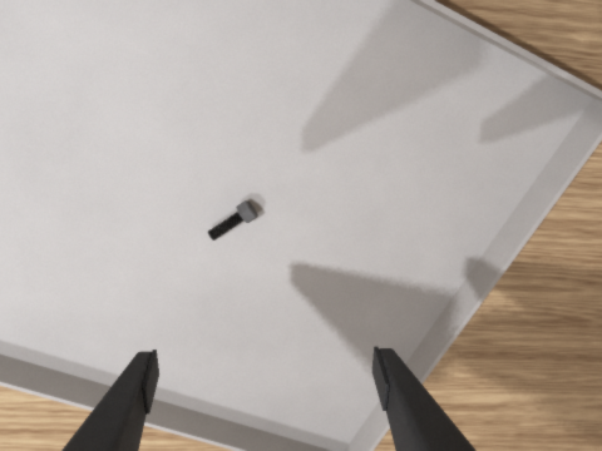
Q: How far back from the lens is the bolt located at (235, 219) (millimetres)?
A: 255 millimetres.
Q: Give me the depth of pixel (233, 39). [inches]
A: 8.9 inches.
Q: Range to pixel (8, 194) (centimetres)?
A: 24.2 centimetres.
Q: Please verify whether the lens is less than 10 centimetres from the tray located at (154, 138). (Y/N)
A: N.
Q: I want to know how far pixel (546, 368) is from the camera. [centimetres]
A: 33.5 centimetres.
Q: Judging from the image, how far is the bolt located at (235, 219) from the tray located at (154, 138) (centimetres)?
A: 5.3 centimetres.
